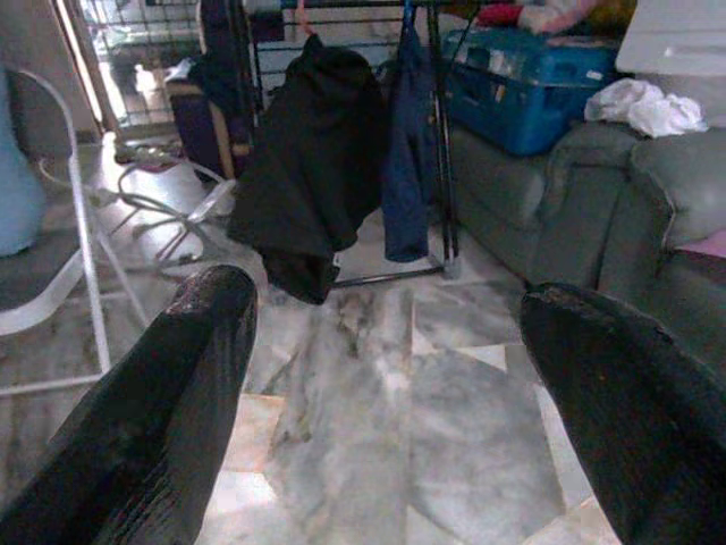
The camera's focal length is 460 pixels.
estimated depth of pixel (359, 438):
93.7 centimeters.
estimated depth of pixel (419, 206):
79.4 centimeters.
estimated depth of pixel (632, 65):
100.4 centimeters.
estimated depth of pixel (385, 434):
94.3 centimeters.
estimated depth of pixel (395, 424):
96.4 centimeters.
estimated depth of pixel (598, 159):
97.1 centimeters.
